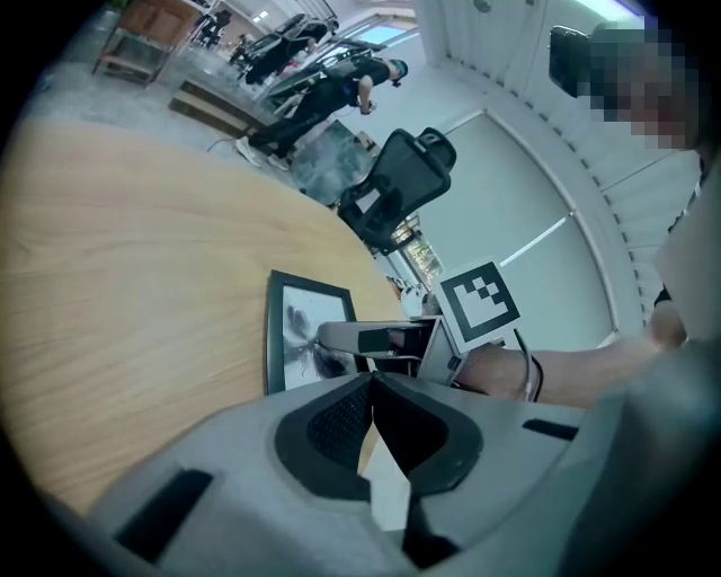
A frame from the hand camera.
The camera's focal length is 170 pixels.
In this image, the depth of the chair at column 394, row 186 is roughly 0.94m.
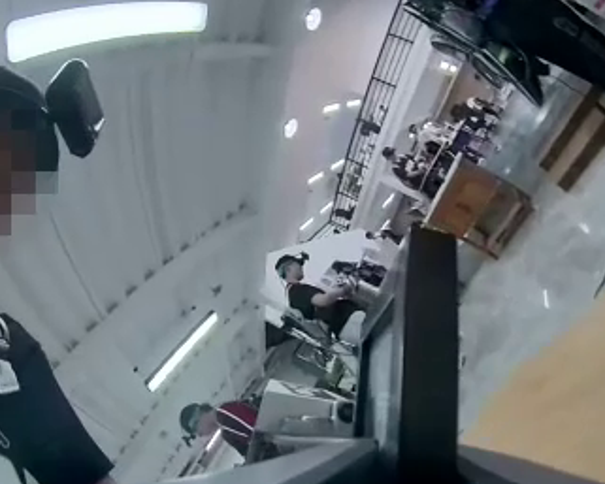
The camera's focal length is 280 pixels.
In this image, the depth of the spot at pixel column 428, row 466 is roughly 0.06m.
